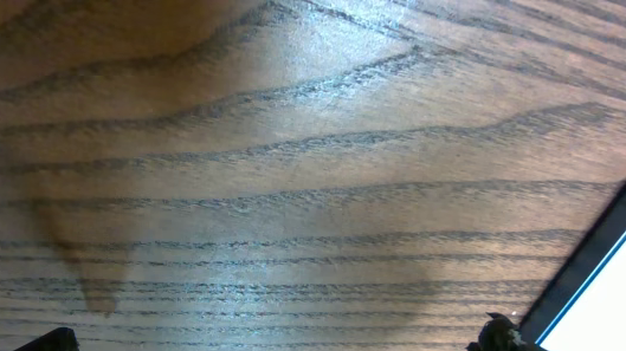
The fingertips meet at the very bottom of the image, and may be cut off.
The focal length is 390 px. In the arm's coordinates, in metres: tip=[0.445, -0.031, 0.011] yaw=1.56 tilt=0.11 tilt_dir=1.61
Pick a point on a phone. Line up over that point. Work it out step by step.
Phone: at (582, 323)
Where the gripper would land: (257, 302)
Gap right in the picture ≈ 0.107 m
Gap up in the picture ≈ -0.014 m
Picture right, in the arm's axes = (cos(yaw), sin(yaw)) = (cos(1.56), sin(1.56)) = (0.011, 1.000)
Picture up, in the arm's axes = (-sin(yaw), cos(yaw)) = (-1.000, 0.011)
Move = gap right × picture right + gap up × picture up = 0.107 × (0.011, 1.000) + (-0.014) × (-1.000, 0.011) = (0.015, 0.107) m
Goal = tip + move = (0.445, -0.031) + (0.015, 0.107) = (0.460, 0.076) m
Distance to move = √(0.015² + 0.107²) = 0.108 m
Lined up before moving (within 0.02 m)? 0.108 ≥ 0.02, so no
